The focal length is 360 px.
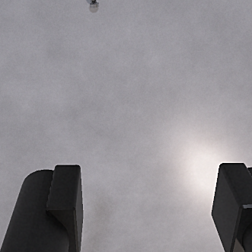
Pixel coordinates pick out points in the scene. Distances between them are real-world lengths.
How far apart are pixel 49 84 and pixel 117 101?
0.067 meters

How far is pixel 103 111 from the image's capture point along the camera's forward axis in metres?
0.348

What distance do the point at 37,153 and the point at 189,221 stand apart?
0.692ft

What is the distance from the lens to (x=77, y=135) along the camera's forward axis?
35.8cm

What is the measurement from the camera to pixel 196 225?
0.455m

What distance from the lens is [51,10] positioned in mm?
291

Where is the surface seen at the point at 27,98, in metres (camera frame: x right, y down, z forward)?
(-0.092, -0.025, 0.328)

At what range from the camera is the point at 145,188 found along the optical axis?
409mm

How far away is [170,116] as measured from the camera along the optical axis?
0.364m

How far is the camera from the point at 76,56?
0.315 meters

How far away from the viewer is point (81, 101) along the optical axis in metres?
0.339

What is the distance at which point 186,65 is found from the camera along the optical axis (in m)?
0.337

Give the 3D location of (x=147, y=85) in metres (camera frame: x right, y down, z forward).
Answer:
(0.020, -0.038, 0.342)

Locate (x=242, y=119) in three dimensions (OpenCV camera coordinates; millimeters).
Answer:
(122, -6, 381)
